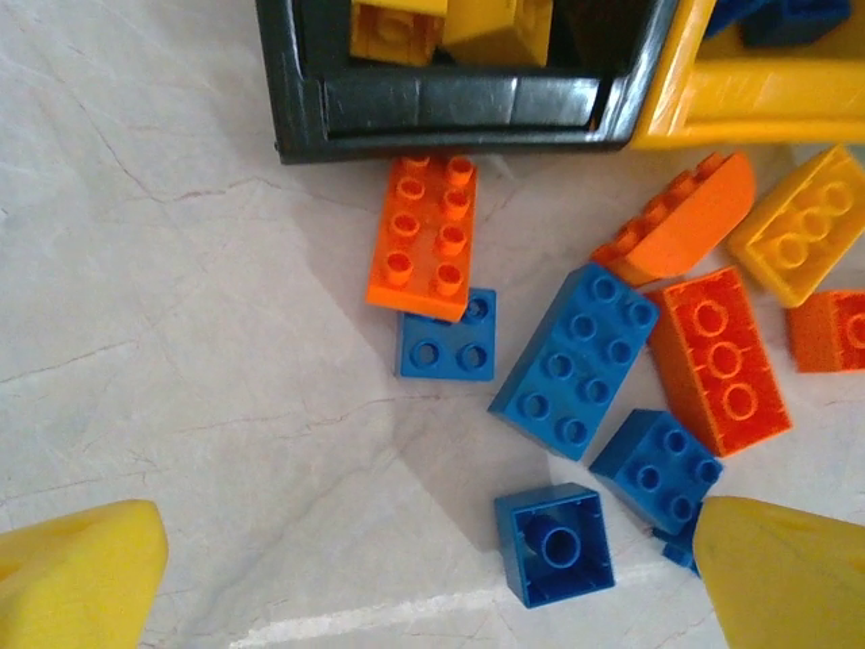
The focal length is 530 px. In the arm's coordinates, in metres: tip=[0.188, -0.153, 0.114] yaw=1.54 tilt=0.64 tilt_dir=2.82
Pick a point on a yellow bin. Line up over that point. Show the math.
Yellow bin: at (719, 91)
Where the gripper would land: (370, 468)
Gap right in the picture ≈ 0.112 m
Gap up in the picture ≈ 0.126 m
Picture right, in the arm's axes = (cos(yaw), sin(yaw)) = (cos(1.54), sin(1.54)) = (0.031, 1.000)
Picture up, in the arm's axes = (-sin(yaw), cos(yaw)) = (-1.000, 0.031)
Move = gap right × picture right + gap up × picture up = 0.112 × (0.031, 1.000) + 0.126 × (-1.000, 0.031) = (-0.123, 0.116) m
New position = tip + move = (0.188, -0.153) + (-0.123, 0.116) = (0.065, -0.037) m
Distance to move = √((-0.123)² + 0.116²) = 0.169 m
Already lined up (within 0.02 m)? 0.169 ≥ 0.02, so no
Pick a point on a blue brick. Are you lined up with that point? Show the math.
Blue brick: at (560, 388)
Where the gripper would land: (370, 468)
Gap right in the picture ≈ 0.062 m
Gap up in the picture ≈ 0.027 m
Picture right, in the arm's axes = (cos(yaw), sin(yaw)) = (cos(1.54), sin(1.54)) = (0.031, 1.000)
Picture up, in the arm's axes = (-sin(yaw), cos(yaw)) = (-1.000, 0.031)
Move = gap right × picture right + gap up × picture up = 0.062 × (0.031, 1.000) + 0.027 × (-1.000, 0.031) = (-0.025, 0.063) m
New position = tip + move = (0.188, -0.153) + (-0.025, 0.063) = (0.163, -0.090) m
Distance to move = √((-0.025)² + 0.063²) = 0.068 m
Lined up (within 0.02 m)? 0.068 ≥ 0.02, so no
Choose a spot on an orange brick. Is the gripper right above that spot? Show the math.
Orange brick: at (707, 345)
Where the gripper would land: (370, 468)
Gap right in the picture ≈ 0.121 m
Gap up in the picture ≈ 0.042 m
Picture right, in the arm's axes = (cos(yaw), sin(yaw)) = (cos(1.54), sin(1.54)) = (0.031, 1.000)
Picture up, in the arm's axes = (-sin(yaw), cos(yaw)) = (-1.000, 0.031)
Move = gap right × picture right + gap up × picture up = 0.121 × (0.031, 1.000) + 0.042 × (-1.000, 0.031) = (-0.038, 0.122) m
New position = tip + move = (0.188, -0.153) + (-0.038, 0.122) = (0.150, -0.031) m
Distance to move = √((-0.038)² + 0.122²) = 0.128 m
Lined up (within 0.02 m)? 0.128 ≥ 0.02, so no
